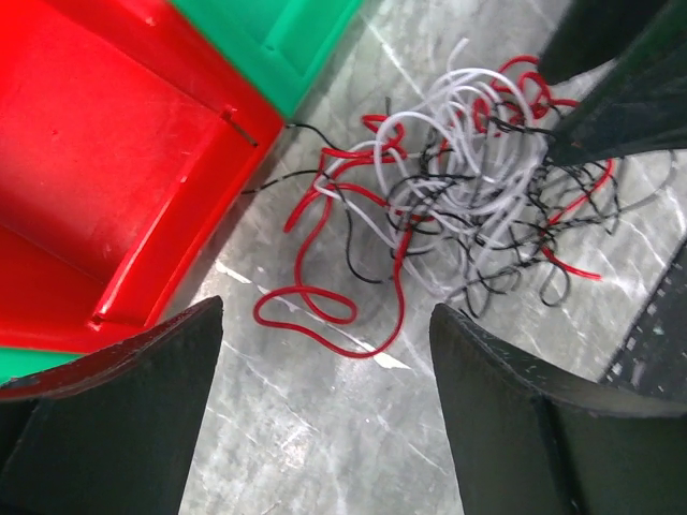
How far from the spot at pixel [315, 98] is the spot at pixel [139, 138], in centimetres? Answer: 8.6 cm
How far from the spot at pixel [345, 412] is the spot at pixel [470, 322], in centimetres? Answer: 12.2 cm
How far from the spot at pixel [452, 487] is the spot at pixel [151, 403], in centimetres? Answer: 19.4 cm
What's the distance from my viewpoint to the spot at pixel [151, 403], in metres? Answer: 0.095 m
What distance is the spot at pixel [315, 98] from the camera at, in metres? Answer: 0.206 m
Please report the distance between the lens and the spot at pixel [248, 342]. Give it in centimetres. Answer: 21.2 cm
